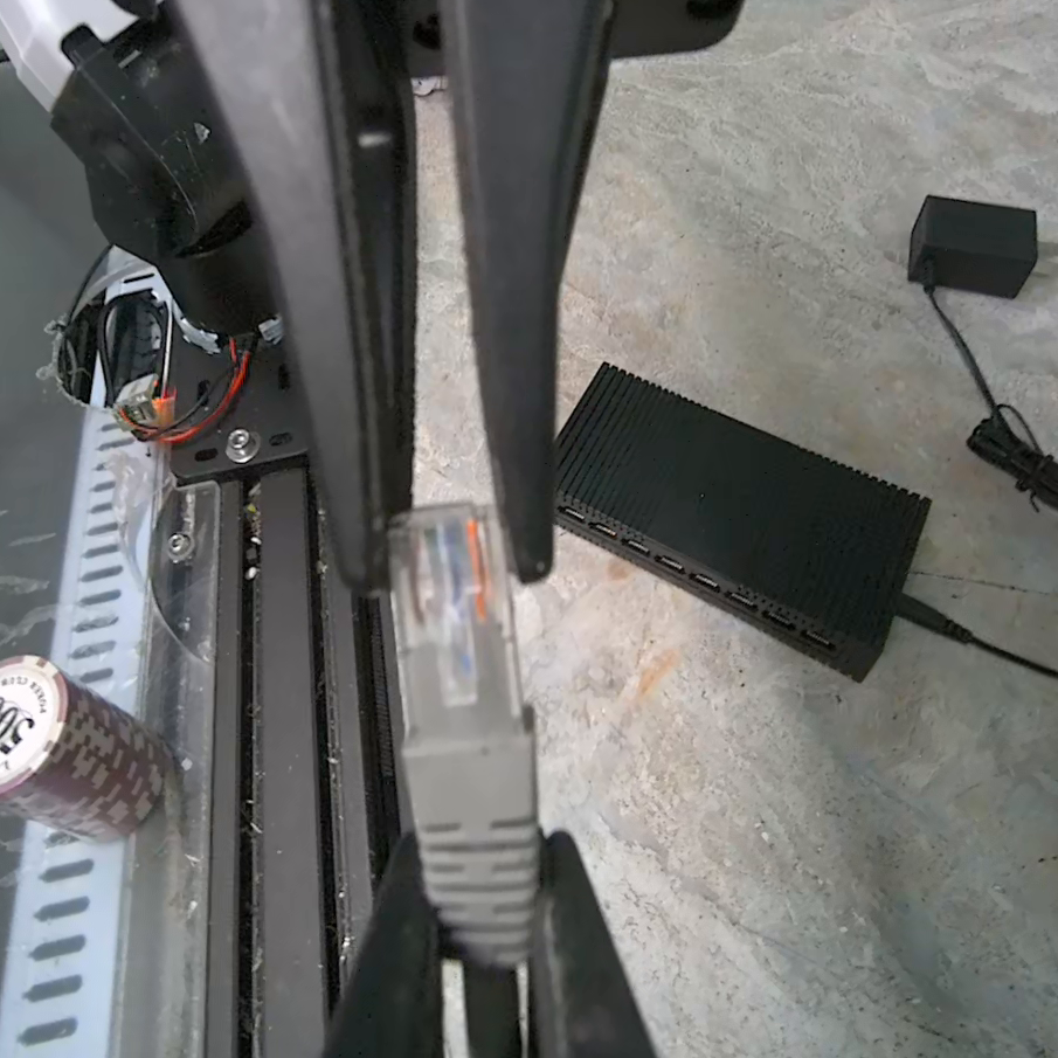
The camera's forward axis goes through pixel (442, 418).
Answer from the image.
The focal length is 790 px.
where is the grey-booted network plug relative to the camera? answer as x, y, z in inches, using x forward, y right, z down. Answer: (3.1, -0.1, 0.8)
